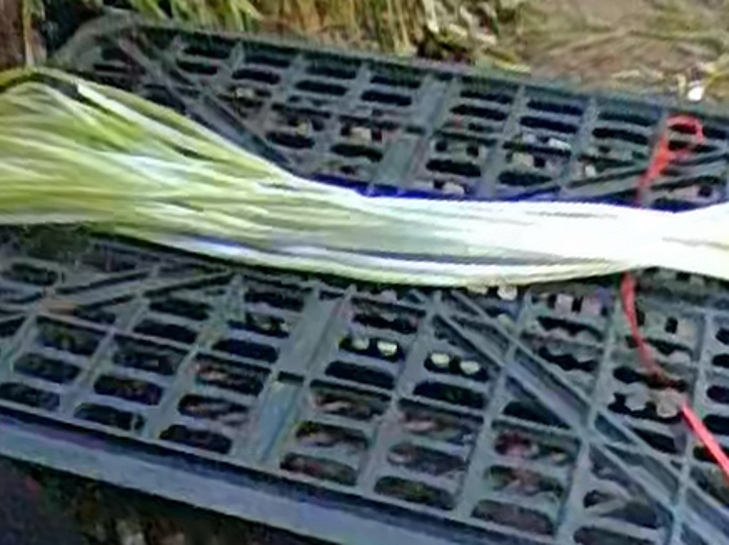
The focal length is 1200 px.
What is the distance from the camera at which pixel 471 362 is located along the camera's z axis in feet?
1.837

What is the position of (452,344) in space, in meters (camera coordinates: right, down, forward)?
(0.042, 0.034, 0.569)

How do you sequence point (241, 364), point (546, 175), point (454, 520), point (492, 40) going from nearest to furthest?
point (454, 520)
point (241, 364)
point (546, 175)
point (492, 40)

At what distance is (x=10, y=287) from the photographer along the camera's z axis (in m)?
0.594

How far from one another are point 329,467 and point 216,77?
1.092 ft

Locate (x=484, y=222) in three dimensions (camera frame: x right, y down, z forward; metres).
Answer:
(0.059, -0.024, 0.601)

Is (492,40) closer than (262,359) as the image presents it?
No

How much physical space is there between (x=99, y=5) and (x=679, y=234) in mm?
464

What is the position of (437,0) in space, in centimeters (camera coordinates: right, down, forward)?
(7.9, -29.4, 133.1)

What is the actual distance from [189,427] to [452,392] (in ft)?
0.396

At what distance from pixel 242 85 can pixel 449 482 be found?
1.124 feet

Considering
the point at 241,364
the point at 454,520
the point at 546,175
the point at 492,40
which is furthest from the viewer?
the point at 492,40

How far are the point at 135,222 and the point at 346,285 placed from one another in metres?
0.116

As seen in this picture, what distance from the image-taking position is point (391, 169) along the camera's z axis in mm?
719

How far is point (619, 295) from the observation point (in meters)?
0.588

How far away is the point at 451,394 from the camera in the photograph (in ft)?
1.789

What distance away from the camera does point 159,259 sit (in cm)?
60.8

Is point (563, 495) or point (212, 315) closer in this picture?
point (563, 495)

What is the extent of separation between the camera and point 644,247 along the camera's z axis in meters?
0.599

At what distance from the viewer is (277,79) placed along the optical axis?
75.0 centimetres

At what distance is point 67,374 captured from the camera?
1.805ft

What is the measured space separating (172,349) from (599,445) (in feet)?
0.658

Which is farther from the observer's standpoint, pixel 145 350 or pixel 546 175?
pixel 546 175
